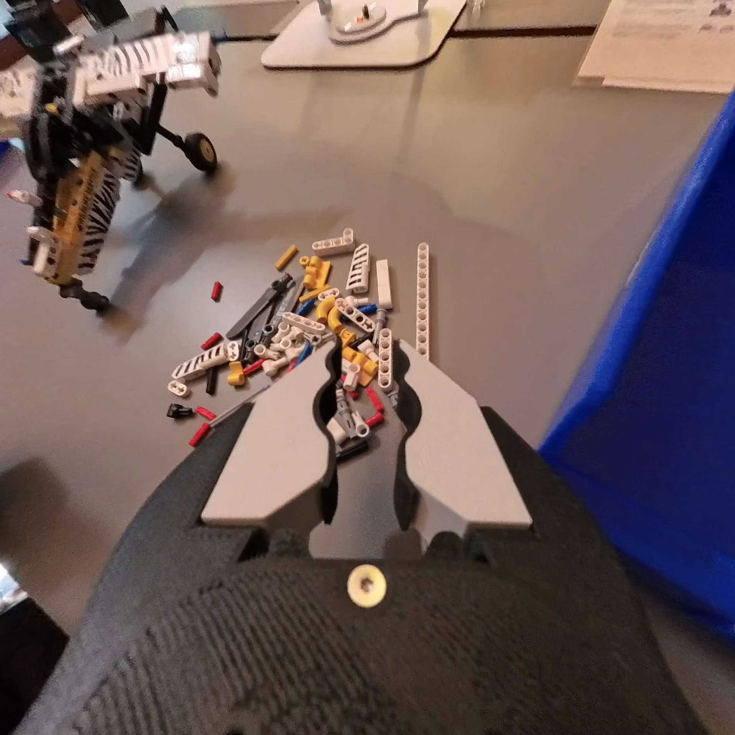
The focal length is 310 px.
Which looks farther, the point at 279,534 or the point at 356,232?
the point at 356,232

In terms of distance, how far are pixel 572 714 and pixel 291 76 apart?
0.523 metres

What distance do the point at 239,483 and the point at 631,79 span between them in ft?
1.330

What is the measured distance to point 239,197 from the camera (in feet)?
0.951

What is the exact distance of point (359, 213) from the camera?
253 mm

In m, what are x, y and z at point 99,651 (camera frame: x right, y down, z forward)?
(-0.039, 0.042, 0.046)

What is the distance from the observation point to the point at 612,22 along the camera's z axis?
0.295 m

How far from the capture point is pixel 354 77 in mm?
344

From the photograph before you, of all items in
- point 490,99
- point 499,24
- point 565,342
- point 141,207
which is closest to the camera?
point 565,342

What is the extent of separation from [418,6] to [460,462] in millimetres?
533

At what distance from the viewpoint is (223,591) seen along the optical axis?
0.049m

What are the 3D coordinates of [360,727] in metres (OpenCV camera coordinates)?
(-0.001, 0.043, 0.037)

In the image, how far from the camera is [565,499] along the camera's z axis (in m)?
0.067

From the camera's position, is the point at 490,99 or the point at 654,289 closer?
the point at 654,289

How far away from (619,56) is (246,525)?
43.9cm

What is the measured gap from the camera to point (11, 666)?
18.2 cm

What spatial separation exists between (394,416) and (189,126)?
421mm

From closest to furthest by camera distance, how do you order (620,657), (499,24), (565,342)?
(620,657), (565,342), (499,24)

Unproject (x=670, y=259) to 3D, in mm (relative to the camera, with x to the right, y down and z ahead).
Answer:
(179, -63, 185)

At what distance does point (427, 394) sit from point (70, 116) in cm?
31.4

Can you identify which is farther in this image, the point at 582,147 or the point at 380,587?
the point at 582,147

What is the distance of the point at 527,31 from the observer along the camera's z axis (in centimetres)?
32.2

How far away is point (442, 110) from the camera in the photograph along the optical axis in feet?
0.950
